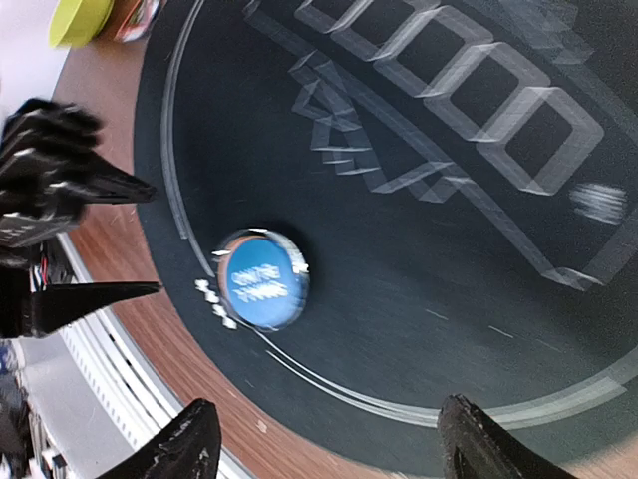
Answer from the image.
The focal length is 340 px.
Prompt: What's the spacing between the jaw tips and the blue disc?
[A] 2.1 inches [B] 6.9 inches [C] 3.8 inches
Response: C

